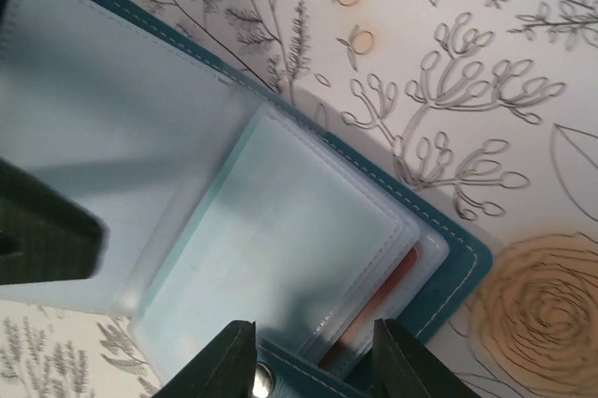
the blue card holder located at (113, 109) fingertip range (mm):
80
